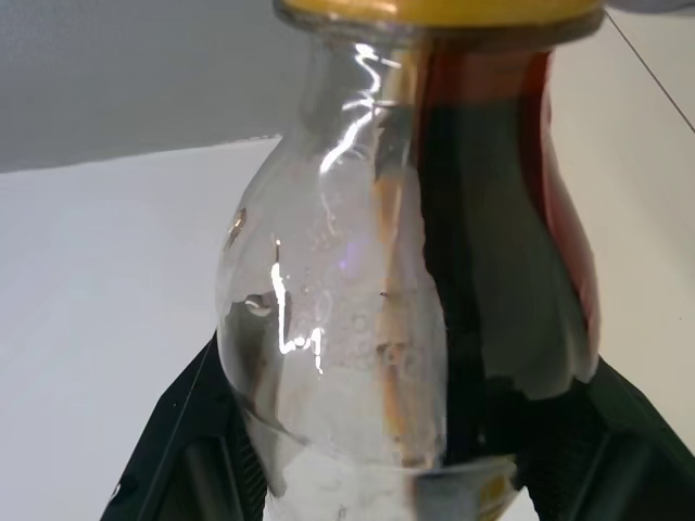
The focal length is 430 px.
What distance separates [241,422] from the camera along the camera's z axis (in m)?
0.066

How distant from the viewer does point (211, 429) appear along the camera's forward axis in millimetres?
63

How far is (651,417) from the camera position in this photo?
0.068 metres

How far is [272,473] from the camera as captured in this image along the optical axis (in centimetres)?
7.0

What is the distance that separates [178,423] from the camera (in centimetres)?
6.3

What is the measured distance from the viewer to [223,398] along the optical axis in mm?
67

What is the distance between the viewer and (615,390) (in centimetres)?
7.2

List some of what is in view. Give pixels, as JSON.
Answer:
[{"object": "bottle", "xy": [412, 261]}]

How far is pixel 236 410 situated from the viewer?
0.066 metres
